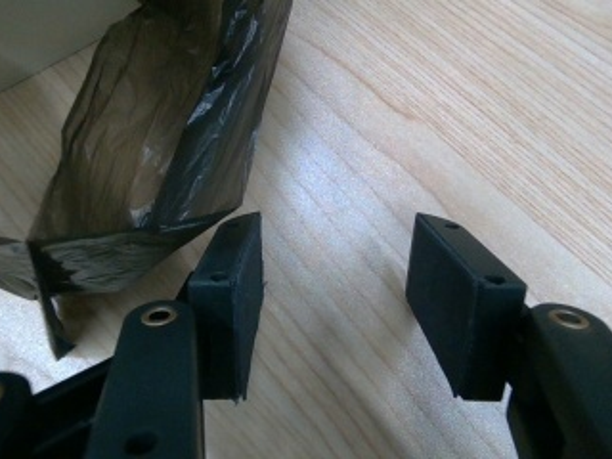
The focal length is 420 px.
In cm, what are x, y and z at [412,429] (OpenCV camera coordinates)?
(2.6, 4.9, 10.1)

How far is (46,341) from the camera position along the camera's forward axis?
102mm

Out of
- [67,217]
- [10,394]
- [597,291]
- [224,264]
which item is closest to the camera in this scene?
[10,394]

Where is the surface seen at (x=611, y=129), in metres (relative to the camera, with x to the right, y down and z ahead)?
(0.100, -0.033, 0.137)

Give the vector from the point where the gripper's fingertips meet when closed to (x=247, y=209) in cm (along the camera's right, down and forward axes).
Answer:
(-2.2, -1.2, 0.4)

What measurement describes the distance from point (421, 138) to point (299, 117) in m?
0.04

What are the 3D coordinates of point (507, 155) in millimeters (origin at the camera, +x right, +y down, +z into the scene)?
(63, -23, 131)

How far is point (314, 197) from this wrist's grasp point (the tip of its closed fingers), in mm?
18

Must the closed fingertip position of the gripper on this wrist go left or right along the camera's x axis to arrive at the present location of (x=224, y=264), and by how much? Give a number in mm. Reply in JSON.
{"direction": "left", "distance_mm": 20}

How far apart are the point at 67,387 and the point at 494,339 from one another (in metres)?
0.07

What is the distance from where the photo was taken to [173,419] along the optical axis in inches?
1.89

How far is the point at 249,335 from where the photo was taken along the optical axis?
80 mm

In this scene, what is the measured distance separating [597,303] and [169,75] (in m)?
0.13

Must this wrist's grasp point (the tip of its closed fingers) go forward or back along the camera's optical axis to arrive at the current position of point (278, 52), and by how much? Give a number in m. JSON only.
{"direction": "forward", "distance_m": 0.020}

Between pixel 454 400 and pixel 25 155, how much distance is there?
136 mm

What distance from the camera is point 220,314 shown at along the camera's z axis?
0.227ft

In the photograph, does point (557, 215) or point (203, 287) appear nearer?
point (203, 287)

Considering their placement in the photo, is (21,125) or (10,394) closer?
(10,394)

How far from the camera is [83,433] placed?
5.9cm

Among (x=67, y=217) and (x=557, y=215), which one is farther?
(x=557, y=215)

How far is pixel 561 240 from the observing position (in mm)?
122

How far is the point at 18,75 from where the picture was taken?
126mm

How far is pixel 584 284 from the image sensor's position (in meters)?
0.12

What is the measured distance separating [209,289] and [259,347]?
0.139 feet

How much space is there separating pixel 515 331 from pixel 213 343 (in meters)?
0.05

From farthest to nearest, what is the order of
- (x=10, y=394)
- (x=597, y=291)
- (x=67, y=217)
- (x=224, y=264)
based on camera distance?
(x=597, y=291), (x=67, y=217), (x=224, y=264), (x=10, y=394)

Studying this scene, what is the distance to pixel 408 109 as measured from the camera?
134 mm
